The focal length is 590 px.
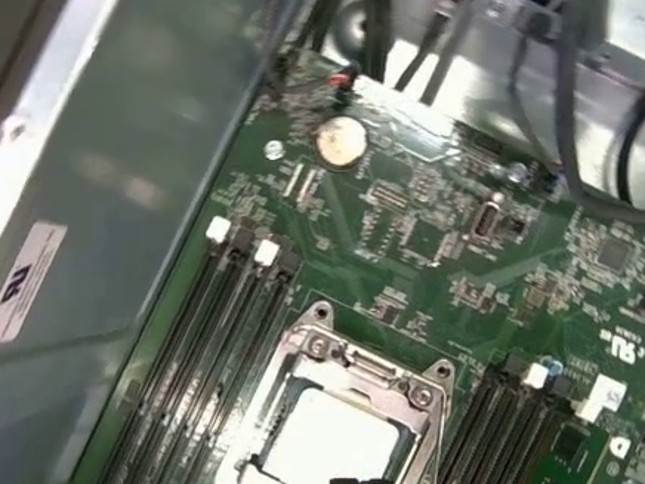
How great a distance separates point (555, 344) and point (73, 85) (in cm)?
21.0

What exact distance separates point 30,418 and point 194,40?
12.0cm

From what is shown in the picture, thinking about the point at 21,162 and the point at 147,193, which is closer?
the point at 21,162

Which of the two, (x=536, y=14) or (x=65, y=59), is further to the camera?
(x=536, y=14)

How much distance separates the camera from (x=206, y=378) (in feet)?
0.769

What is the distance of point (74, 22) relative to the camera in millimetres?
96

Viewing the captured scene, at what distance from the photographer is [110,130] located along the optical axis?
0.454 feet

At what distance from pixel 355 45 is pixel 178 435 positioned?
182 millimetres

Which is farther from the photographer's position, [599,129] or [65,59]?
[599,129]

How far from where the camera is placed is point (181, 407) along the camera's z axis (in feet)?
0.773

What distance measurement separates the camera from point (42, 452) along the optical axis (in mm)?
202

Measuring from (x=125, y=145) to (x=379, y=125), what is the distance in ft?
0.402

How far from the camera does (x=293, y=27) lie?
256mm

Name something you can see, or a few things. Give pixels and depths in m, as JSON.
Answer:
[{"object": "cpu", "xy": [326, 438], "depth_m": 0.228}, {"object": "cover", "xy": [366, 367], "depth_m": 0.233}, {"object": "green board", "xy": [446, 243], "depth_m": 0.243}]

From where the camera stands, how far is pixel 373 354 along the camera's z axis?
23.4 cm

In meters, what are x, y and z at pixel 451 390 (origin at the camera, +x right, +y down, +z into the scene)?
(0.053, 0.061, 0.237)

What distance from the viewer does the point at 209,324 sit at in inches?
9.33

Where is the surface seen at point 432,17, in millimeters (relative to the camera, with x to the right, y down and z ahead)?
(49, -99, 266)
